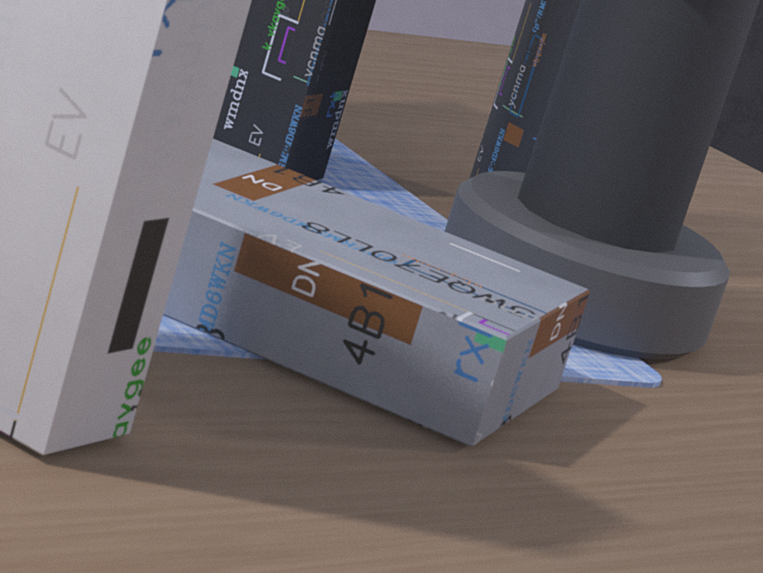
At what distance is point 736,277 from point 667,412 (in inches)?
8.71

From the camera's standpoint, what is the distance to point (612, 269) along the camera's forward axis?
0.879 m

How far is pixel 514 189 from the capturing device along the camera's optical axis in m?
0.937

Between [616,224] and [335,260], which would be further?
[616,224]

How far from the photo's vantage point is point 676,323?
0.896m

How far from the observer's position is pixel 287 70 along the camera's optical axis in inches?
37.94

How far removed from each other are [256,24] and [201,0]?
1.115 ft

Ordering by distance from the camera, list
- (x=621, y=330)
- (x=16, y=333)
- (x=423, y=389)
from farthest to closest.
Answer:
(x=621, y=330), (x=423, y=389), (x=16, y=333)

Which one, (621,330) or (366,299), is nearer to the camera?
(366,299)

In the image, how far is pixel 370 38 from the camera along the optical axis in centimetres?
132.1

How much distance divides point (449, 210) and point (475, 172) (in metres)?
0.025

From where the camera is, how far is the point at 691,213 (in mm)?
1153

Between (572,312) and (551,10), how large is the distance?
0.201m

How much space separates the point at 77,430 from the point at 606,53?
303mm

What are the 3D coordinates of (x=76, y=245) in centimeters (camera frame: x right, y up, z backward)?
(-8.0, 1.1, -63.9)

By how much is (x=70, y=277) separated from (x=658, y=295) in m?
0.304

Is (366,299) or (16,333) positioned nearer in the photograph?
(16,333)

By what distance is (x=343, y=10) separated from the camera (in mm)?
962

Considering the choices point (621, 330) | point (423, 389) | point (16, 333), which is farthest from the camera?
point (621, 330)

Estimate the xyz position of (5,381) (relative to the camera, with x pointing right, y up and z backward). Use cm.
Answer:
(-10.1, -2.6, -65.7)

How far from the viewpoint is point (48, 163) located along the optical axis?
2.105 ft

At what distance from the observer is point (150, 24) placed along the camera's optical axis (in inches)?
24.39

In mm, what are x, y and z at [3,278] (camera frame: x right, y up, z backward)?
(-101, 2, -654)
